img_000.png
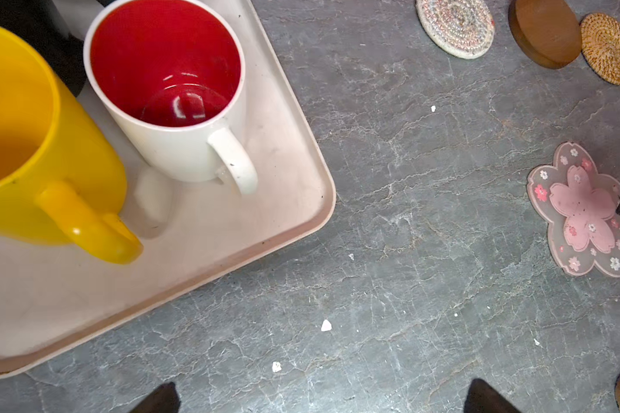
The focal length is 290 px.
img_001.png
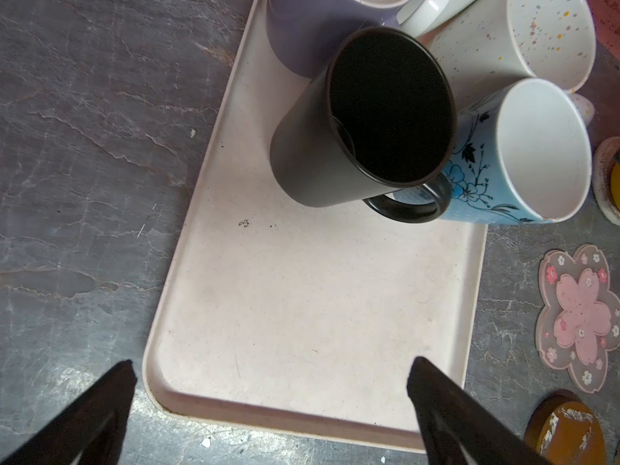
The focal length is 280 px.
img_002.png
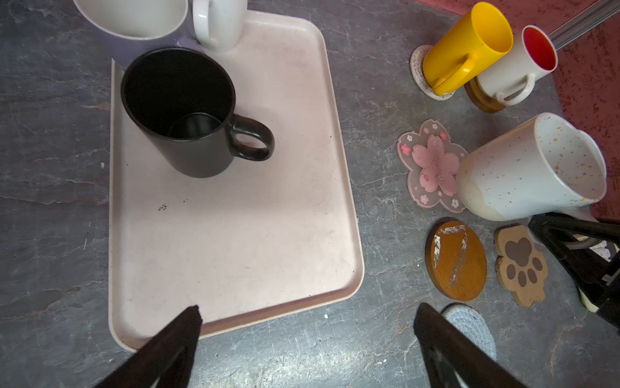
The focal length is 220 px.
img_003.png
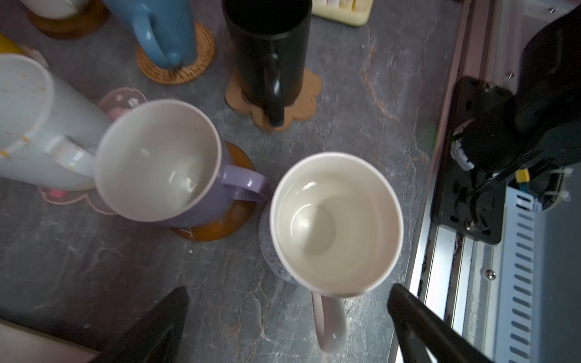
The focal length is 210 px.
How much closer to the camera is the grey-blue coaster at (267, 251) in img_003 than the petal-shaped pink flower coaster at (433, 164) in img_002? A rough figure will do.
15 centimeters
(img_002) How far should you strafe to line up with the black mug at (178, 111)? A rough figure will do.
14 centimeters to the left
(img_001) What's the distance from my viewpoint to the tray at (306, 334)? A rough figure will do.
22 centimeters
